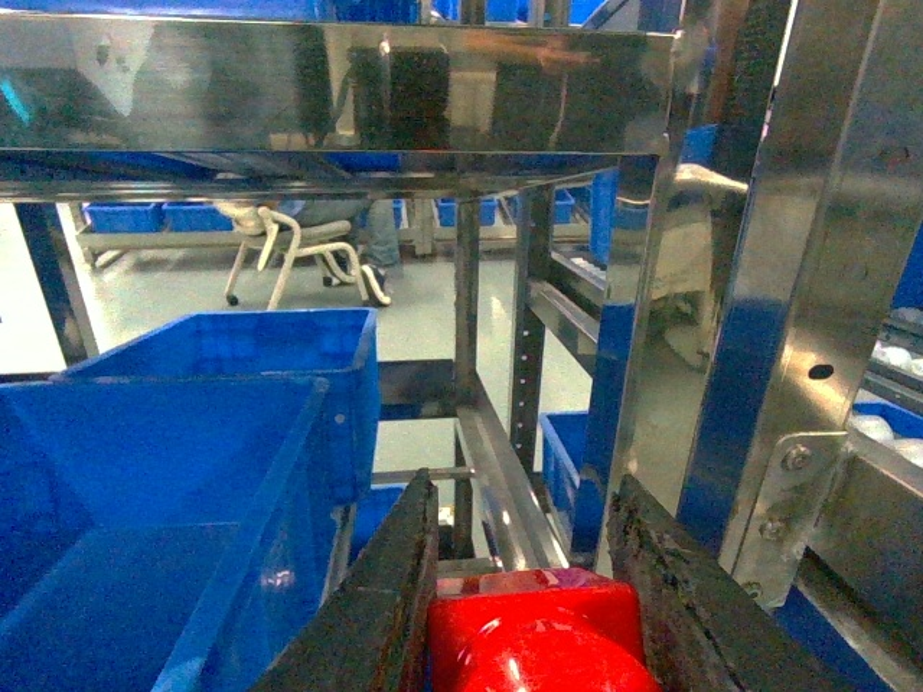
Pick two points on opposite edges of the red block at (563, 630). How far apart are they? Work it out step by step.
Actual size ≈ 3.1 cm
Edge pixels: (429, 630), (639, 630)
Apparent size = 639 - 429 = 210 px
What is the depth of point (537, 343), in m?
0.990
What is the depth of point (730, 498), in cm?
30.5
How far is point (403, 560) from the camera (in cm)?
7.4
